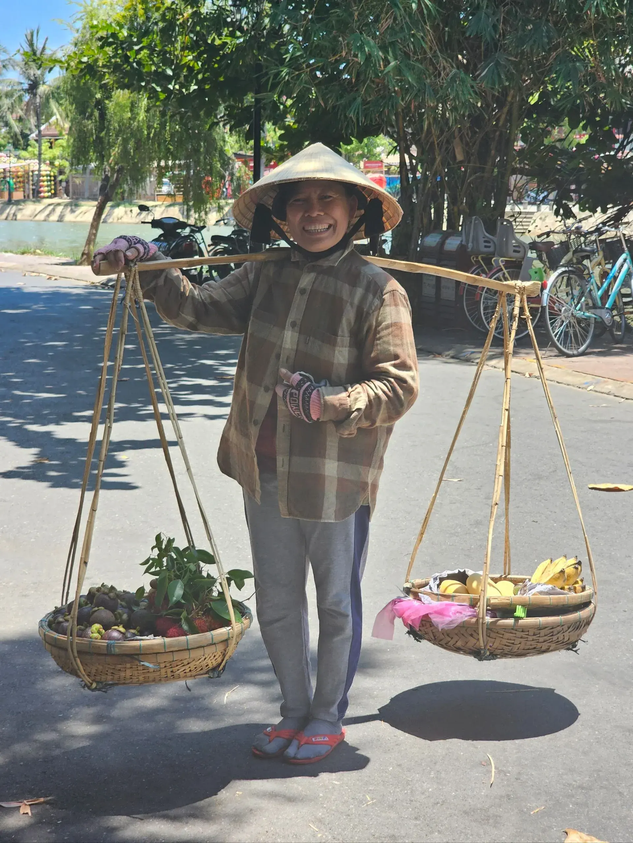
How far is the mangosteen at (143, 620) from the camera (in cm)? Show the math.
Opposite edges: (142, 608), (142, 636)
Physical size ≈ 7.8 cm
Apparent size = 636 − 608 = 28 px
Focal length ≈ 1000 px
Depth = focal length × physical size ÷ apparent size = 1000 × 7.8 ÷ 28 = 278.6 cm
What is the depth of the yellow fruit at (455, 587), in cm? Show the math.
Opposite edges: (439, 587), (467, 588)
Physical size ≈ 9.3 cm
Apparent size = √((467 − 439)² + (588 − 587)²) = 28 px
Depth = focal length × physical size ÷ apparent size = 1000 × 9.3 ÷ 28 = 332.1 cm
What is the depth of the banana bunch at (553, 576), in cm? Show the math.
Opposite edges: (530, 579), (582, 586)
Physical size ≈ 17.2 cm
Apparent size = √((582 − 530)² + (586 − 579)²) = 52 px
Depth = focal length × physical size ÷ apparent size = 1000 × 17.2 ÷ 52 = 330.8 cm
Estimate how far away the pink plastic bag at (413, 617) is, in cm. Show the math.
Opposite edges: (372, 629), (476, 609)
Physical size ≈ 31.9 cm
Apparent size = √((476 − 372)² + (629 − 609)²) = 106 px
Depth = focal length × physical size ÷ apparent size = 1000 × 31.9 ÷ 106 = 300.9 cm
